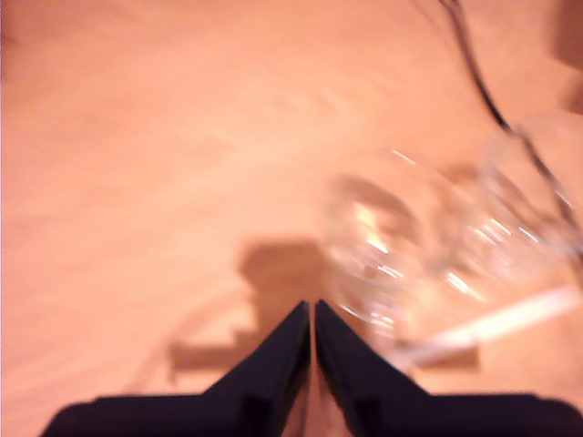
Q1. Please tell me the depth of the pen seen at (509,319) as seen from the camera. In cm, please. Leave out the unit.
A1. 26.7

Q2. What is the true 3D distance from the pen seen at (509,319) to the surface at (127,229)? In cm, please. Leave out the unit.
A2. 27.0

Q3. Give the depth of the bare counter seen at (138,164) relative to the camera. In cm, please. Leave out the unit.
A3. 32.1

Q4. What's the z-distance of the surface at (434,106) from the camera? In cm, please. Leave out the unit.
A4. 32.5

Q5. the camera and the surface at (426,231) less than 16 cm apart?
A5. Nope

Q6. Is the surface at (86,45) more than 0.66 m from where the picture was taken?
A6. Nope

